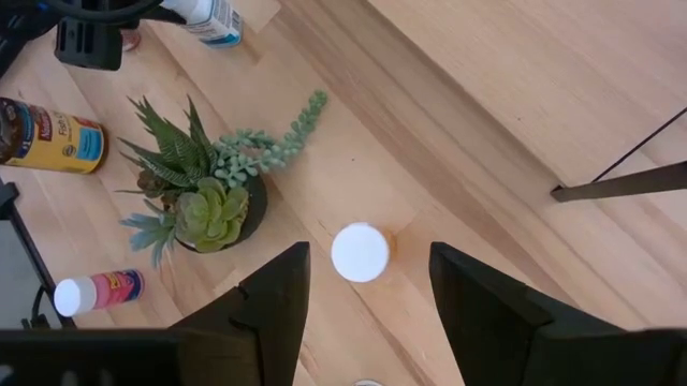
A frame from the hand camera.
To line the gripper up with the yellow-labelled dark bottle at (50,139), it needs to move 13.3 in to the left.
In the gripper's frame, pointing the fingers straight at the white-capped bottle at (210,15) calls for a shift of 5.7 in to the left and 4.1 in up.
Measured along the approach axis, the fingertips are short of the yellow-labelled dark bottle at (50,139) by 11.4 in.
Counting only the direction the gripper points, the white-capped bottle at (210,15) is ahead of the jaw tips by 11.7 in.
